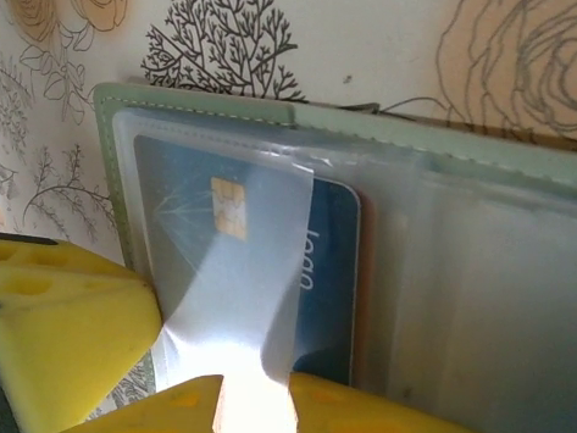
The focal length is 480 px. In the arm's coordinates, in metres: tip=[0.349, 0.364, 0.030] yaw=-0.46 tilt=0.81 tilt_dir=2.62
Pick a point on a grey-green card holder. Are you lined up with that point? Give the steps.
Grey-green card holder: pixel (490, 149)
Spot straight below the gripper: (283, 375)
Error right in the image ~ 0.031 m
Error up in the image ~ 0.053 m
Image right, in the arm's axes = (cos(yaw), sin(yaw)) = (cos(-0.46), sin(-0.46)) = (0.896, -0.444)
Image up, in the arm's axes = (-sin(yaw), cos(yaw)) = (0.444, 0.896)
Move = error right * image right + error up * image up = 0.031 * (0.896, -0.444) + 0.053 * (0.444, 0.896) = (0.051, 0.034) m
New position = tip + move = (0.349, 0.364) + (0.051, 0.034) = (0.400, 0.398) m
Distance to move = sqrt(0.051**2 + 0.034**2) = 0.061 m
Lined up (within 0.02 m)? 0.061 >= 0.02, so no
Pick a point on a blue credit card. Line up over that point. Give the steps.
Blue credit card: pixel (332, 264)
Spot straight below the gripper: (283, 375)
Error right in the image ~ 0.010 m
Error up in the image ~ 0.029 m
Image right, in the arm's axes = (cos(yaw), sin(yaw)) = (cos(-0.46), sin(-0.46)) = (0.896, -0.444)
Image up, in the arm's axes = (-sin(yaw), cos(yaw)) = (0.444, 0.896)
Move = error right * image right + error up * image up = 0.010 * (0.896, -0.444) + 0.029 * (0.444, 0.896) = (0.022, 0.022) m
New position = tip + move = (0.349, 0.364) + (0.022, 0.022) = (0.371, 0.386) m
Distance to move = sqrt(0.022**2 + 0.022**2) = 0.031 m
Lined up to begin with (within 0.02 m)? 0.031 >= 0.02, so no
